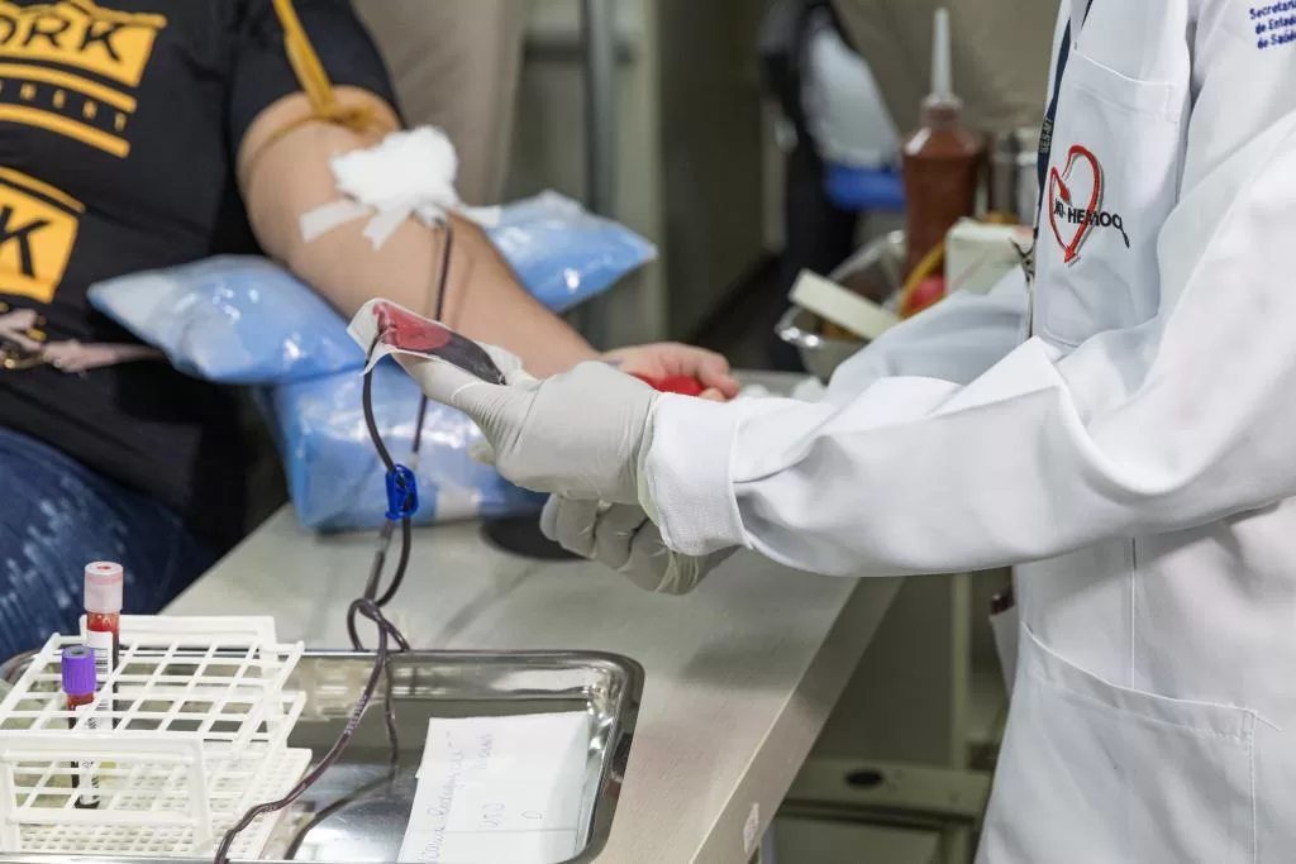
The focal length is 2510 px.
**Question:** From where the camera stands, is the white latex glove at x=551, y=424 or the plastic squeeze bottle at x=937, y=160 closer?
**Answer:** The white latex glove

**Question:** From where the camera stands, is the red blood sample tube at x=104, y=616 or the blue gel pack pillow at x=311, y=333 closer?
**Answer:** The red blood sample tube

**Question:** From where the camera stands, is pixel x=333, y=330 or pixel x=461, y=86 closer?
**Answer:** Pixel x=333, y=330

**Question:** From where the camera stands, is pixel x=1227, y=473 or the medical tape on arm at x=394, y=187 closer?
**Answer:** Pixel x=1227, y=473

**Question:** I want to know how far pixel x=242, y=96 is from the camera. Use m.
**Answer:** 1.88 m

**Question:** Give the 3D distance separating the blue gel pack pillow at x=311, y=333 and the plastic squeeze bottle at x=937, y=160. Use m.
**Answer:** 0.48 m

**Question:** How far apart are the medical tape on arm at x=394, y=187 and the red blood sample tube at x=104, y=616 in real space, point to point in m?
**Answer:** 0.53 m

